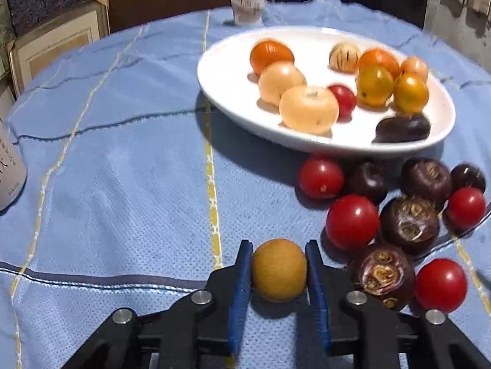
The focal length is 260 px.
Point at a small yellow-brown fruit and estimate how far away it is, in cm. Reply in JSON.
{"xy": [280, 265], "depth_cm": 10.6}
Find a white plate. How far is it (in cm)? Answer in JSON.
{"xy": [226, 77], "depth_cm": 23.9}
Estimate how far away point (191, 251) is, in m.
0.141
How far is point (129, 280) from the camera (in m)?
0.123
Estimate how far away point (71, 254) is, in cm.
13.0
